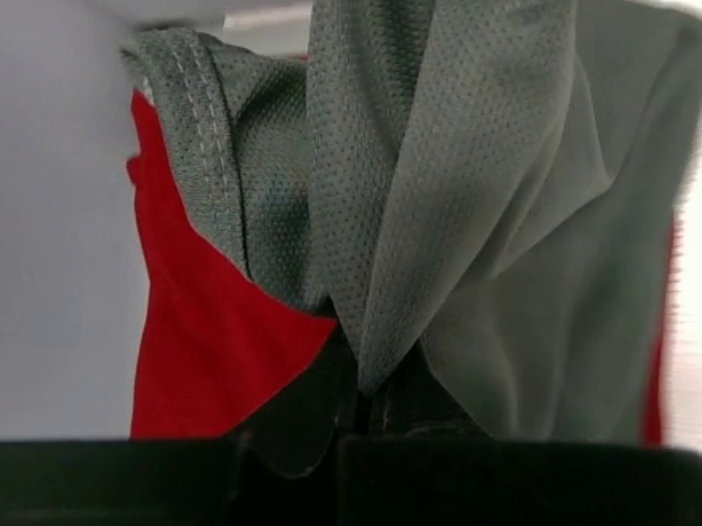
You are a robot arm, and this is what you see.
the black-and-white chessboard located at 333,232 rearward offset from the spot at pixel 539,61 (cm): No black-and-white chessboard in view.
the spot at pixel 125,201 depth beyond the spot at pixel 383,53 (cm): 27.7
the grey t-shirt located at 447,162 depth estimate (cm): 11.3
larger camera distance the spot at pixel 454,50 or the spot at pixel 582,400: spot at pixel 582,400
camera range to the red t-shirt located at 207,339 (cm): 30.0
